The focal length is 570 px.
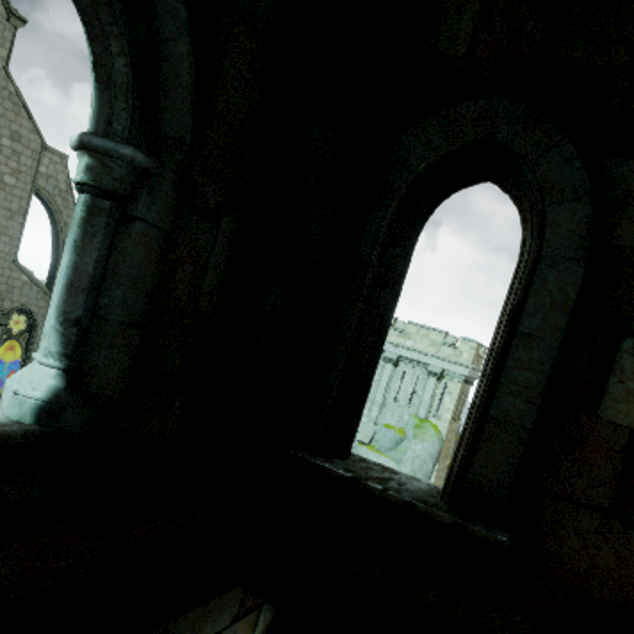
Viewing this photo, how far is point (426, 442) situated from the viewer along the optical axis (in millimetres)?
34692

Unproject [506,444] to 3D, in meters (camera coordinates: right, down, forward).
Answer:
(0.97, 0.66, 2.79)

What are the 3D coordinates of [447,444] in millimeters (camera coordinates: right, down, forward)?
(8739, 8602, 36476)

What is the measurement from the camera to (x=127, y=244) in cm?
253

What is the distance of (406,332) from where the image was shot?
37.3m

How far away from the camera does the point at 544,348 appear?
9.17 feet

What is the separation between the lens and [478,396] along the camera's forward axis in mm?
3021

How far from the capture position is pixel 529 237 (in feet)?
9.86

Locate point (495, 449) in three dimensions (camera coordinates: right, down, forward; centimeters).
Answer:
(92, 69, 281)

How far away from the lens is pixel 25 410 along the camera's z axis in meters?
2.36

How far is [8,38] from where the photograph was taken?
3011 cm

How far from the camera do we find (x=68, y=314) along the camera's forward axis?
8.04ft
